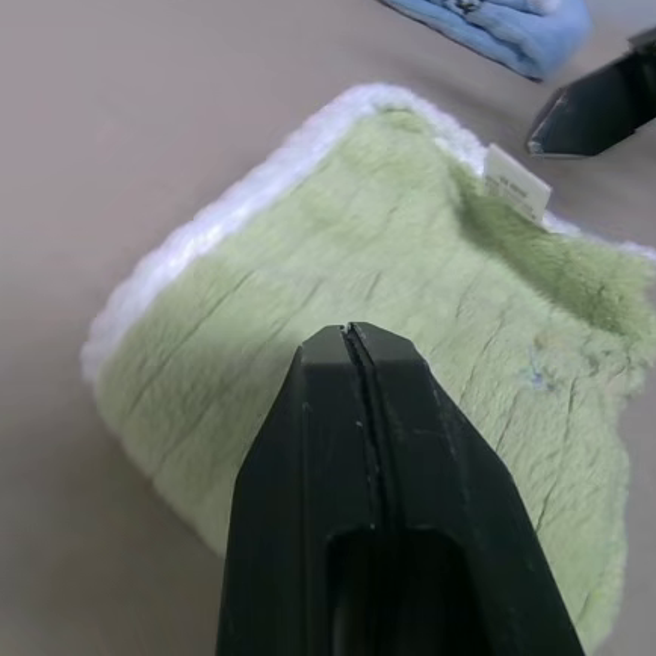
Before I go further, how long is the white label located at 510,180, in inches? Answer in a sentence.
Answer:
The span of the white label located at 510,180 along its longest direction is 0.8 inches.
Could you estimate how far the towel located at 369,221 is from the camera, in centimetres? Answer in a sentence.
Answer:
Seen from the camera, the towel located at 369,221 lies at a depth of 15.1 centimetres.
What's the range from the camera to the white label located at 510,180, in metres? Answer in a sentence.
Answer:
From where the picture was taken, the white label located at 510,180 is about 0.167 metres away.
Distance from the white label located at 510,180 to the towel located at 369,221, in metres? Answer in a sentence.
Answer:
The estimated distance from the white label located at 510,180 to the towel located at 369,221 is 0.047 metres.
